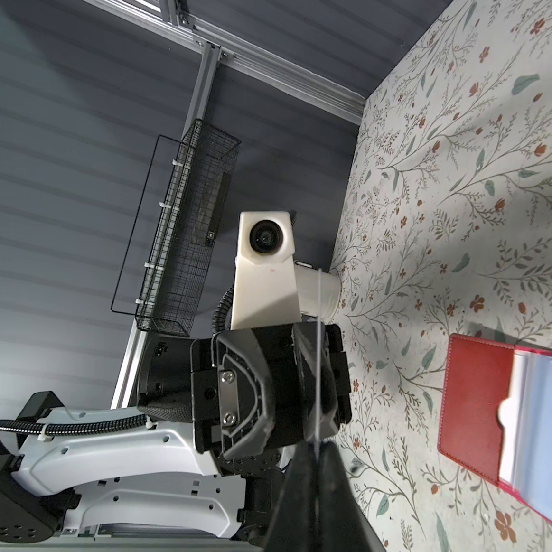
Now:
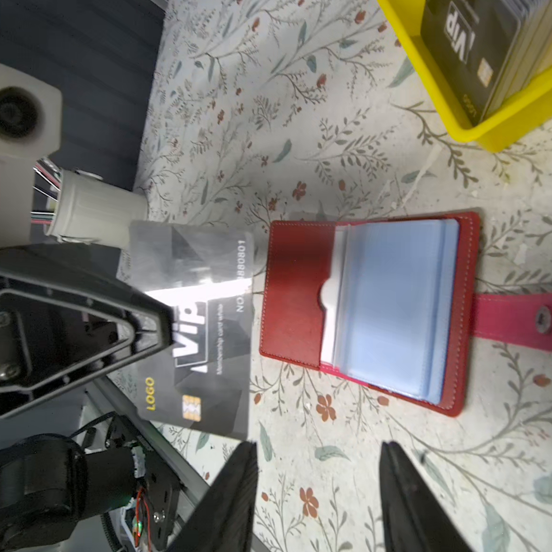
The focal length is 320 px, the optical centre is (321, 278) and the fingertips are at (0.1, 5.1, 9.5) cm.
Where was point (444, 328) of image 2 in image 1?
out of view
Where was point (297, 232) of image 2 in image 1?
[475, 347]
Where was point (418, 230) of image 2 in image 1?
out of view
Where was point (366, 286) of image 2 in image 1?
[549, 422]
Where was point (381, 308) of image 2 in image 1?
out of view
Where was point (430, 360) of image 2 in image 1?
out of view
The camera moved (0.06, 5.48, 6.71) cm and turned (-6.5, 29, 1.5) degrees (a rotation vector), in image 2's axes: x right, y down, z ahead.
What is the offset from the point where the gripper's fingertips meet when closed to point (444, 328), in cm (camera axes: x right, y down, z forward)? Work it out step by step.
In image 1: out of view, so can't triangulate
Depth ≈ 17.4 cm
Right of the camera = (x − centre x) × depth / focal length = (444 − 321) × 17.4 / 320 = 6.7 cm
Down from the camera = (y − centre y) × depth / focal length = (328 − 278) × 17.4 / 320 = 2.7 cm
From the fingertips = (right, down, depth) − fingertips = (6.7, 2.7, 17.4) − (0.1, 5.1, 9.5) = (6.6, -2.4, 7.9) cm
Would the fingertips close on that exact spot? no
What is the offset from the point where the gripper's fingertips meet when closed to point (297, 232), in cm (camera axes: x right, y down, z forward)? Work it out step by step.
In image 1: (475, 347)
Lens distortion: small, but non-square pixels can throw off triangulation
Depth ≈ 24.8 cm
Right of the camera ≈ -1.9 cm
Down from the camera ≈ -3.3 cm
From the fingertips = (right, down, depth) − fingertips = (-1.9, -3.3, 24.8) − (0.1, 5.1, 9.5) = (-2.0, -8.4, 15.3) cm
Would the fingertips close on that exact spot? no
